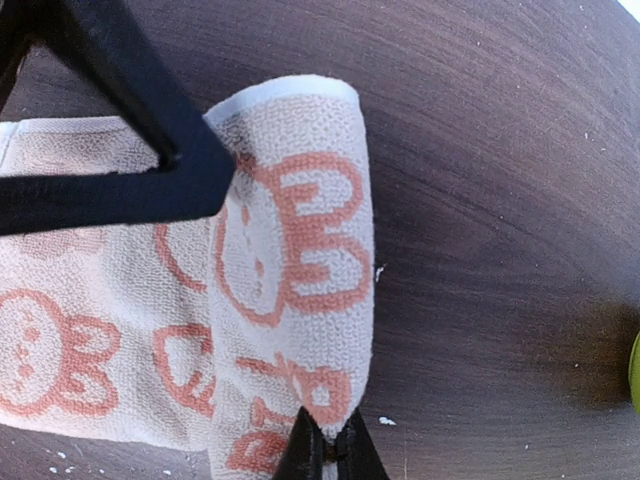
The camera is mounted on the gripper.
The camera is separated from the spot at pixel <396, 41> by 0.163 metres.
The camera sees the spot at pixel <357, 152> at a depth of 0.087 metres.
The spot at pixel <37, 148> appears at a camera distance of 0.108 metres.
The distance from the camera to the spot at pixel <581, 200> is 0.180 metres.
